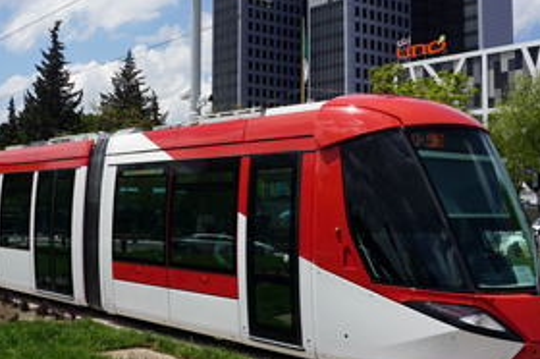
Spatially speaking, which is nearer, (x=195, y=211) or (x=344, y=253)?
(x=344, y=253)

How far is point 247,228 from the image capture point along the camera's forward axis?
9.87 m

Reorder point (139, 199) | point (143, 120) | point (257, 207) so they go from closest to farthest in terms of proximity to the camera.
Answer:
point (257, 207), point (139, 199), point (143, 120)

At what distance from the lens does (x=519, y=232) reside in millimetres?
8675

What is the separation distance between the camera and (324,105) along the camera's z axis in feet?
31.5

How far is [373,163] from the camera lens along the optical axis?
8760 millimetres

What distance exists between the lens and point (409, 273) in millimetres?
8340

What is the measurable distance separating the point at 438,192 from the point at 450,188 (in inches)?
6.6

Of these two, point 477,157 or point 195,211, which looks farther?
point 195,211

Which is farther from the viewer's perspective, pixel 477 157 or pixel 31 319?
pixel 31 319

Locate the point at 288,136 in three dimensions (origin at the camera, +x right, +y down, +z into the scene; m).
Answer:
(0.21, -0.52, 9.69)

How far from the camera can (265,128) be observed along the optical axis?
10106 mm

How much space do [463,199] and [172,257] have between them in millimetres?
4315

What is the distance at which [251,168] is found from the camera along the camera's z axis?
32.9ft

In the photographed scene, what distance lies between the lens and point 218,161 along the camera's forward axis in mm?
10595

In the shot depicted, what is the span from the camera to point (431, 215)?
8337mm

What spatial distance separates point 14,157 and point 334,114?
8884 mm

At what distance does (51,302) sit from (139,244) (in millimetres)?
4303

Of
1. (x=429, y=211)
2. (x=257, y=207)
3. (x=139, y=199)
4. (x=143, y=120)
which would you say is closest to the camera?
(x=429, y=211)

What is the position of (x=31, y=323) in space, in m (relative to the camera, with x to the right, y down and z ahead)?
(-3.39, 2.05, 11.25)

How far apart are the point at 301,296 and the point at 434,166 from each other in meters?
2.07

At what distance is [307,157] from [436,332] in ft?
8.01

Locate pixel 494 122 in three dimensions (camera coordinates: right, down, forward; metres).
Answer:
(15.30, -3.93, 56.31)
